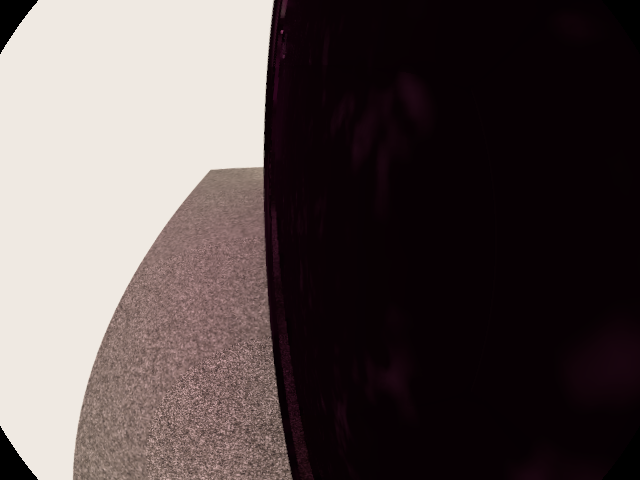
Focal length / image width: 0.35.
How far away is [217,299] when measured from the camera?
1605 millimetres

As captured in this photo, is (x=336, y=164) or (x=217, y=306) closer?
(x=336, y=164)

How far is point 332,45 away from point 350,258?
22.7 cm

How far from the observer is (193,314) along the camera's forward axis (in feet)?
4.725

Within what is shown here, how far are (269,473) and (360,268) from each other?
1.262 metres

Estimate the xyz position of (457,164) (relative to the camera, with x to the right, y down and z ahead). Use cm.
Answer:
(4.6, -2.5, 6.2)

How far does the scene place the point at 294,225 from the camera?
1.904ft

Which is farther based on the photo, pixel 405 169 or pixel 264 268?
pixel 264 268

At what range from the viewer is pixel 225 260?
6.619 feet

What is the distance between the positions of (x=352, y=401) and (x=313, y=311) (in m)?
0.189

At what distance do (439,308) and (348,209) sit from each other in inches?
4.45

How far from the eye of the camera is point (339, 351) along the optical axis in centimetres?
20.9

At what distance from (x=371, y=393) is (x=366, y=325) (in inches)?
2.08

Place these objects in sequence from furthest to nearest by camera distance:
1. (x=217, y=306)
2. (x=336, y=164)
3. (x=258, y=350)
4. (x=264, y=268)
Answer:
(x=264, y=268)
(x=217, y=306)
(x=258, y=350)
(x=336, y=164)

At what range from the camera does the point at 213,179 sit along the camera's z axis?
4.023 m

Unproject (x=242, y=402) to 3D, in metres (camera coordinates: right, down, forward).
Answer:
(-0.438, 0.918, 0.973)

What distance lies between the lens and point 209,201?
123.07 inches

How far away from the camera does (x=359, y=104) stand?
0.135m

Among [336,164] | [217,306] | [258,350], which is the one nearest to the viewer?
[336,164]

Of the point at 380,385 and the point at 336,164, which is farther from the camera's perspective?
the point at 336,164

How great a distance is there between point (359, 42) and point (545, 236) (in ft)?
0.558

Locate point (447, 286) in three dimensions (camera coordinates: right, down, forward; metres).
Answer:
(0.046, 0.017, 0.070)

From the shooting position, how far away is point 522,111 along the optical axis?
33 millimetres
